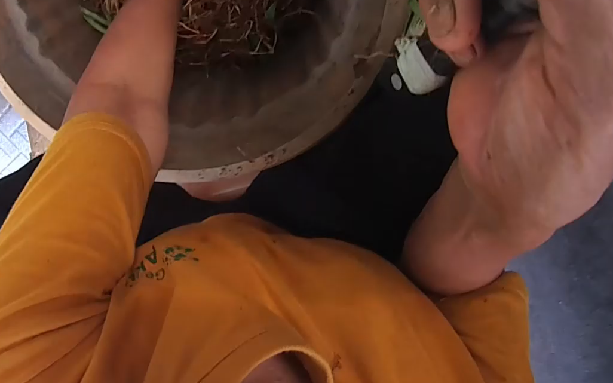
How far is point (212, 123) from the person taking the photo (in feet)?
1.233

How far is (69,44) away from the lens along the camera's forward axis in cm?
34.0

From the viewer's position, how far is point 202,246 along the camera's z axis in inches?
9.09

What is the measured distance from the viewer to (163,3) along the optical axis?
0.280 metres

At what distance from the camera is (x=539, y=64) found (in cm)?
15.0

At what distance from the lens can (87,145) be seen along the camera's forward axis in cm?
19.2

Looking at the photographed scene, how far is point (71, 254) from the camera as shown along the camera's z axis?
0.151 metres
